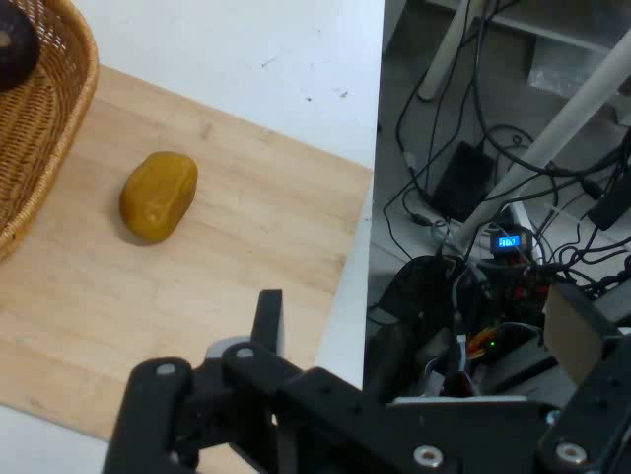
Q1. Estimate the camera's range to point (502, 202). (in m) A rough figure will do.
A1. 1.18

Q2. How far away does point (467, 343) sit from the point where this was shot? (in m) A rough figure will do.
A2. 1.06

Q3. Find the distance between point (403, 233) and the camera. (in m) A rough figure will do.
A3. 1.43

